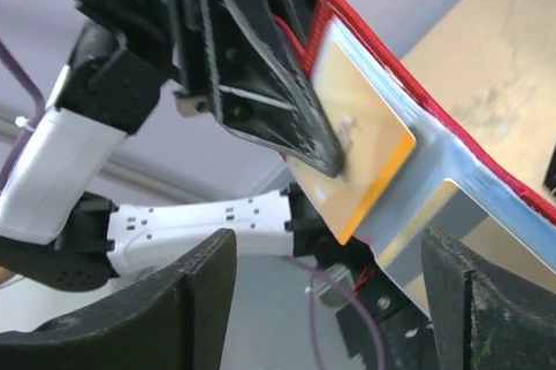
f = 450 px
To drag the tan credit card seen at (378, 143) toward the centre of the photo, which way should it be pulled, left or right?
left
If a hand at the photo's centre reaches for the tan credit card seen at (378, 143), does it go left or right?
right
